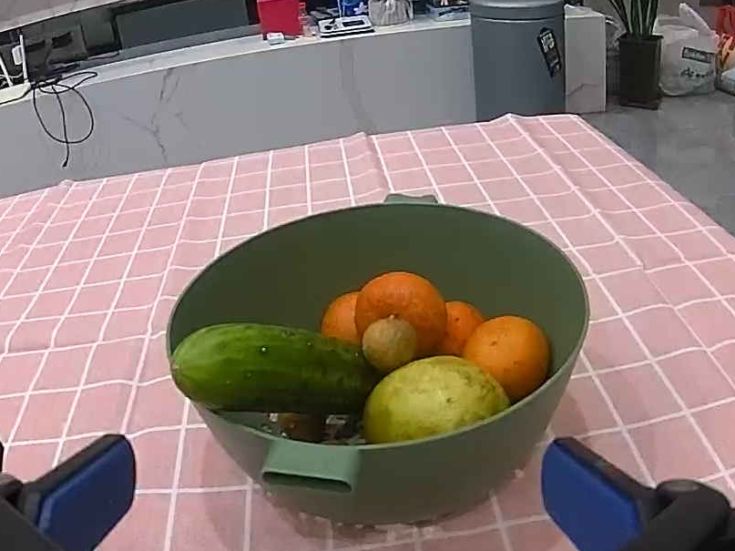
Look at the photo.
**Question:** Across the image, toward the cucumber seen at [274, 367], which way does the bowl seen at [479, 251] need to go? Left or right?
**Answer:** left

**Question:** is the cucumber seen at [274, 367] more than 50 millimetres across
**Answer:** No.

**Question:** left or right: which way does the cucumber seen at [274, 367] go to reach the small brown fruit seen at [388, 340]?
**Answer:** right

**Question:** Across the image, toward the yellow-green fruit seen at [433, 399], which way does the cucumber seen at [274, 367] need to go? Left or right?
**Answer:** right

